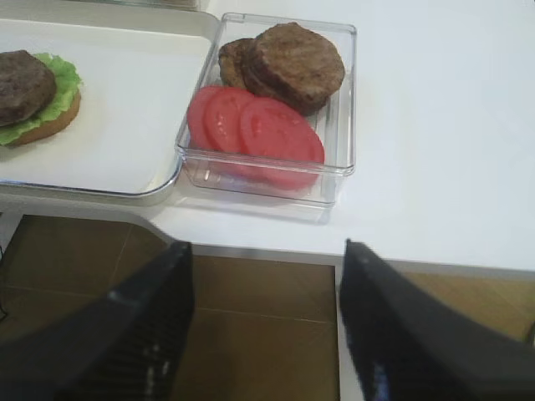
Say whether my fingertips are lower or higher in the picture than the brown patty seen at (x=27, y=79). lower
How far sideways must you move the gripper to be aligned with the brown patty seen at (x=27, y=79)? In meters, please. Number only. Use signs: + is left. 0.202
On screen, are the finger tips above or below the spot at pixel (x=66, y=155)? below
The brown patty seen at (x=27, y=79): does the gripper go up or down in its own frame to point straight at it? up
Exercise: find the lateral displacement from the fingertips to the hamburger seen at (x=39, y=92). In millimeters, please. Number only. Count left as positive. 190
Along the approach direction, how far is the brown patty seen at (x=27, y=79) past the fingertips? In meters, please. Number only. 0.251
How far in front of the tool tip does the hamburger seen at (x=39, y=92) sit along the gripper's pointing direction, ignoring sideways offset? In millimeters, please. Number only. 246
